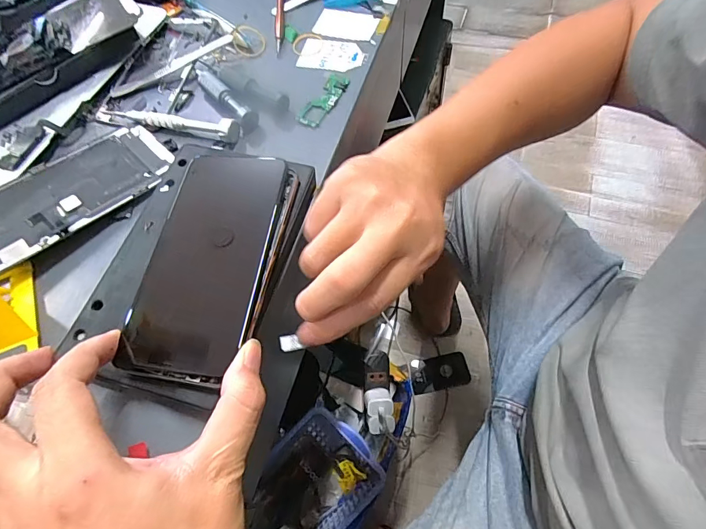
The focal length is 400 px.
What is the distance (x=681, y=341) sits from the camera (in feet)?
0.893

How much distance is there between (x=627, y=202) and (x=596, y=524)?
3.458 ft

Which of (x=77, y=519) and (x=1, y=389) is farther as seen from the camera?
(x=1, y=389)

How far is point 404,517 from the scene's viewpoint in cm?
80.7

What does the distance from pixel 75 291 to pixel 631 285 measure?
56.5 cm

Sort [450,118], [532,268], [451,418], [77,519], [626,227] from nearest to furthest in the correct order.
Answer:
[77,519] < [450,118] < [532,268] < [451,418] < [626,227]

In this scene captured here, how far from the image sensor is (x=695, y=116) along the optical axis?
0.281 m

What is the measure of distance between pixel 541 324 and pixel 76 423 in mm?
453

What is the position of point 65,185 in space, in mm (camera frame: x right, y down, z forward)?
(-219, -61, 306)

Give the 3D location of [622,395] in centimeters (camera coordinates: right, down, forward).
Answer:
(20.0, 9.8, 29.8)

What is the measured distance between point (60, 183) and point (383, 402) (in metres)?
0.538

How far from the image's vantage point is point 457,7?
143.6cm

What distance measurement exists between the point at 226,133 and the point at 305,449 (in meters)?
0.545

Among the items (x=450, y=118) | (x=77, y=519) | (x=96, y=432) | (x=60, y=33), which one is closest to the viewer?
(x=77, y=519)

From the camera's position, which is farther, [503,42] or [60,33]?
[503,42]

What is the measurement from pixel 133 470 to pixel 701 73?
0.403 metres

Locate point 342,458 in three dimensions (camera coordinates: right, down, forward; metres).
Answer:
(-0.018, 0.323, 0.668)

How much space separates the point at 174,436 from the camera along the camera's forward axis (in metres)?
0.229

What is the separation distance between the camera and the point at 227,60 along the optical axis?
1.259 ft

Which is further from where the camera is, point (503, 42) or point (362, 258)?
point (503, 42)

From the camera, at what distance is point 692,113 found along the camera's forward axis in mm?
280

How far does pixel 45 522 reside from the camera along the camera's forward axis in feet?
0.502

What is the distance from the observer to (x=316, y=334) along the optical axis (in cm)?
23.8
